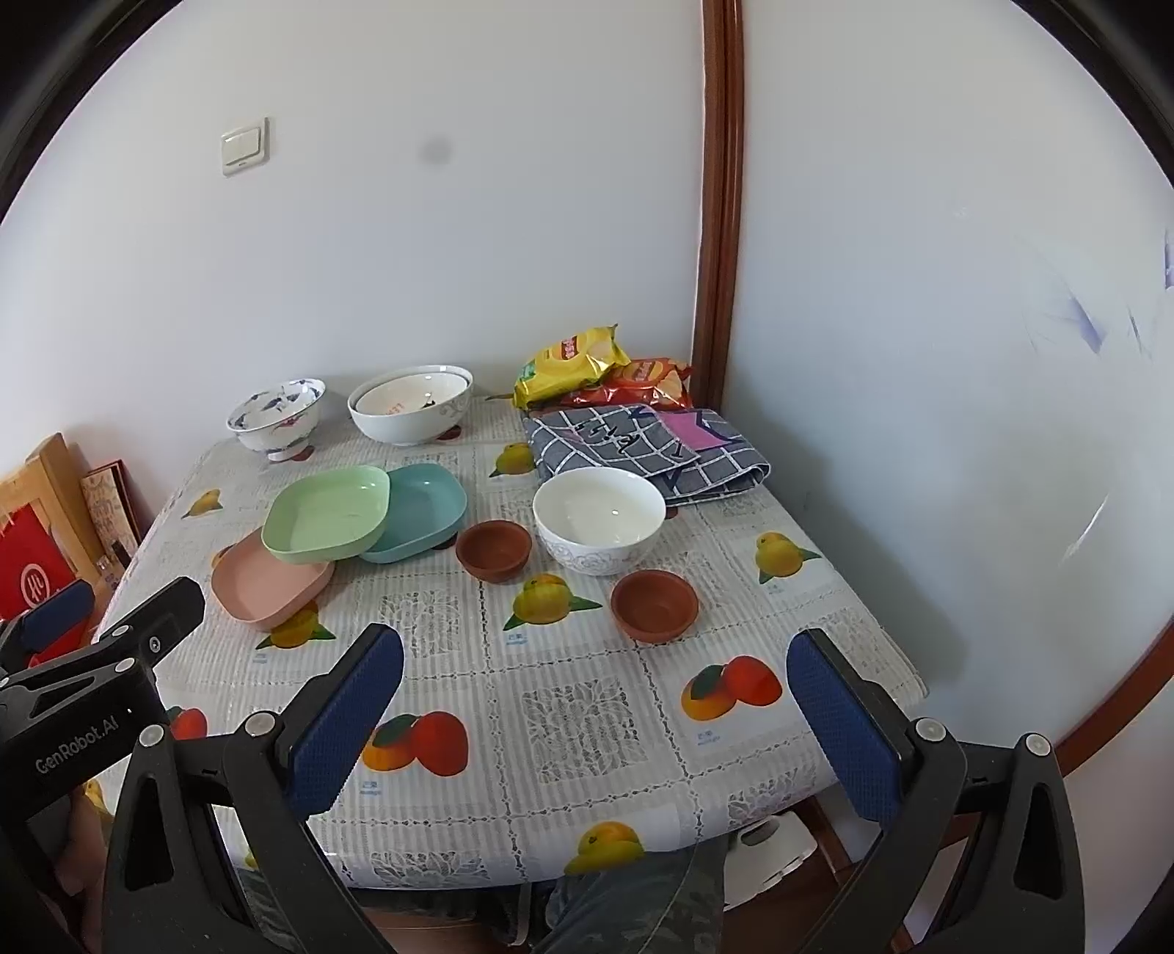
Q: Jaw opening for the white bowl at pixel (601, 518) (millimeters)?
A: 116
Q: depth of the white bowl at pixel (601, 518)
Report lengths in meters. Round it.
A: 0.45
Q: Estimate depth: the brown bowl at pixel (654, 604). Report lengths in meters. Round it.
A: 0.38
